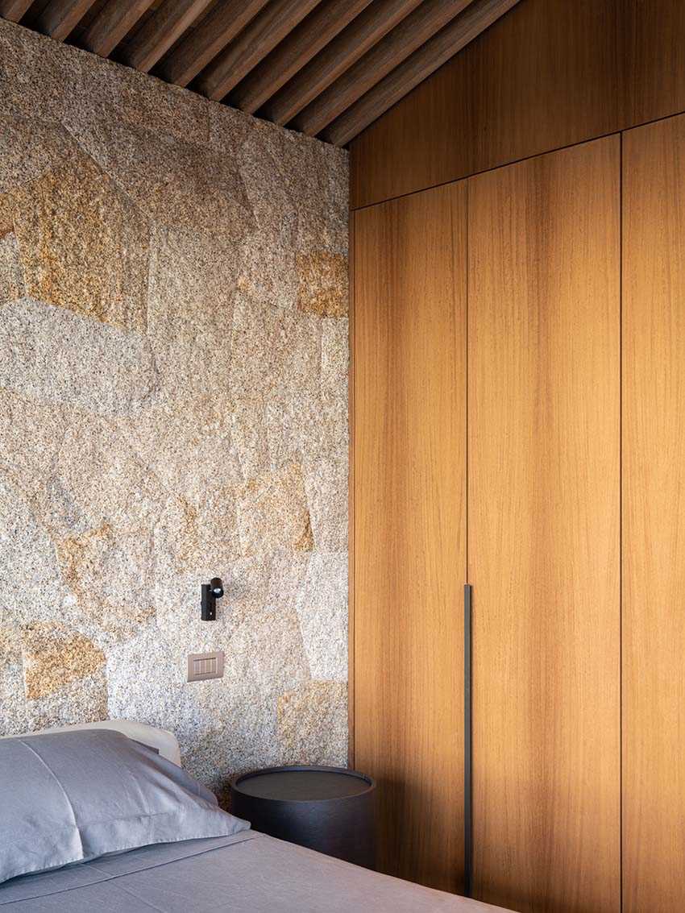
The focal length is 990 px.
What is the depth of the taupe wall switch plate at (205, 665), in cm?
294.9
